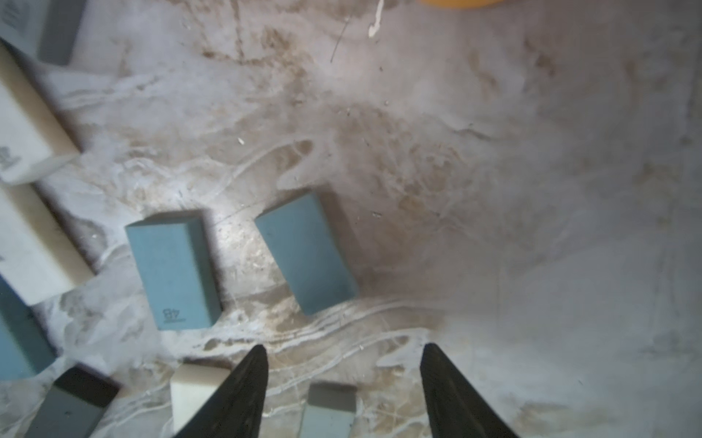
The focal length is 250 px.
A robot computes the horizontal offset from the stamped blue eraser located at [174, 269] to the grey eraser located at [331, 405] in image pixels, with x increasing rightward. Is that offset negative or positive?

Positive

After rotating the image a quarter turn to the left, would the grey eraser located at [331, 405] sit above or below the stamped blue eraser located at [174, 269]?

Above

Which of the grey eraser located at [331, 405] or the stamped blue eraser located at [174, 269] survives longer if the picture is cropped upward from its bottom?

The stamped blue eraser

